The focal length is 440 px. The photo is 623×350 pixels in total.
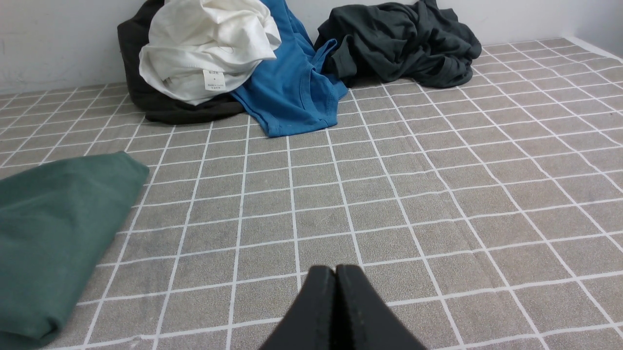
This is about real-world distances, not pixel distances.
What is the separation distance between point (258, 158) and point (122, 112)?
0.27m

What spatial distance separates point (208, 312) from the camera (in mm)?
323

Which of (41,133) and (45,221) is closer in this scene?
(45,221)

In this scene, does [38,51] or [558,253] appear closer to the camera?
[558,253]

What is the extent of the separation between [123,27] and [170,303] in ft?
1.62

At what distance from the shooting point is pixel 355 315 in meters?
0.09

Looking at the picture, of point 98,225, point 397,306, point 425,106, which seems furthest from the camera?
point 425,106

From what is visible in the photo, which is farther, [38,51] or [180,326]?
[38,51]

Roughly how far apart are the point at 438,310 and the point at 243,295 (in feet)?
0.47

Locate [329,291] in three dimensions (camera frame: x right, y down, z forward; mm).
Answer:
(2, 24, 98)

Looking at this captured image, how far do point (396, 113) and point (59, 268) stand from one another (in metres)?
0.41

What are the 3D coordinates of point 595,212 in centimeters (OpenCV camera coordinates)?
(23.4, 2.5, 38.0)

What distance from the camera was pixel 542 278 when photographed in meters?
0.32

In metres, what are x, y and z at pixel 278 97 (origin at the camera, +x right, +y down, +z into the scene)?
(-0.056, -0.112, 0.581)

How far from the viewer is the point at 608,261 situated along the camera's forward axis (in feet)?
1.09

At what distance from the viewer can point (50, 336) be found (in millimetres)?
313

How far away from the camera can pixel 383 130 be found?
1.761 ft

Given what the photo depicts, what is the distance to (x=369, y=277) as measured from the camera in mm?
337

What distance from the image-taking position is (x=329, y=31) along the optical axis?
653 mm

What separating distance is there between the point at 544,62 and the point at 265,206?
1.662 ft

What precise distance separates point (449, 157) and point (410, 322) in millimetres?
224

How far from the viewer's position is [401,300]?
0.32 metres

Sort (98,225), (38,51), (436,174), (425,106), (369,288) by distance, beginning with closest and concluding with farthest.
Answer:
(369,288) → (98,225) → (436,174) → (425,106) → (38,51)
